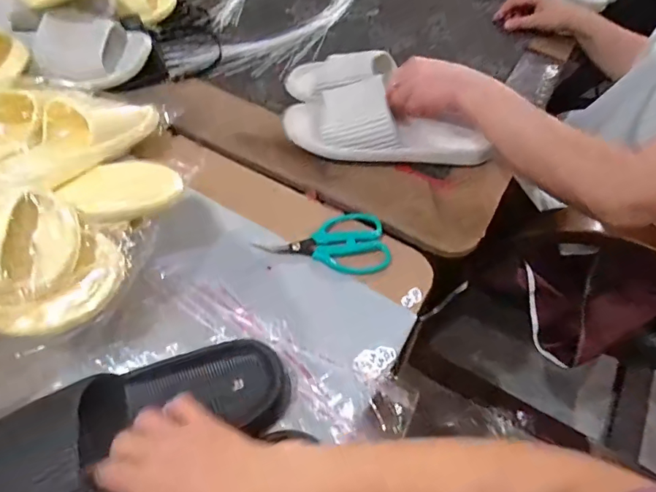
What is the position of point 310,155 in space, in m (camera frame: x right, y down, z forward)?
(-0.024, -0.122, 0.627)

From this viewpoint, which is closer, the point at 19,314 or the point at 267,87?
the point at 19,314

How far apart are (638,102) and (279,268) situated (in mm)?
586

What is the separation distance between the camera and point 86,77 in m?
0.649

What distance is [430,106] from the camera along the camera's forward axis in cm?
56.3

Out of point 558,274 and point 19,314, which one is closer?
point 19,314

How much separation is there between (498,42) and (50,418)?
0.898 meters

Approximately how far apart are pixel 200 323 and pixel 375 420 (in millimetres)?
191

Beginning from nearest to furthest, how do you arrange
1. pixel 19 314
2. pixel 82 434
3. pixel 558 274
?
pixel 82 434 → pixel 19 314 → pixel 558 274

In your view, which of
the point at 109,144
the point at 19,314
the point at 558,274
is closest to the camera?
the point at 19,314

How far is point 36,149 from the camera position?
556 millimetres

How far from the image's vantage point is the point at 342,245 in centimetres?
52.6

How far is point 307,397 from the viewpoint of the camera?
0.417 m

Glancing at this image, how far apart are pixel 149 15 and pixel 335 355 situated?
0.701m

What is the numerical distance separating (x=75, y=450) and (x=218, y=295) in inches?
7.56

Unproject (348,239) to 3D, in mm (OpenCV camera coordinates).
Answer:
(24, -7, 530)

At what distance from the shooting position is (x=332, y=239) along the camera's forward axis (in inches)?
20.86

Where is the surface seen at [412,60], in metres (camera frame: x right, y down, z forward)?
(0.108, -0.239, 0.595)

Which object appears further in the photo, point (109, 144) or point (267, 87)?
point (267, 87)

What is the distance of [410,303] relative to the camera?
1.608ft

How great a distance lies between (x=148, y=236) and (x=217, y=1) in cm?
66.8

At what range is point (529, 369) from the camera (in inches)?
45.71

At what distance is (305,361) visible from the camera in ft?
1.433
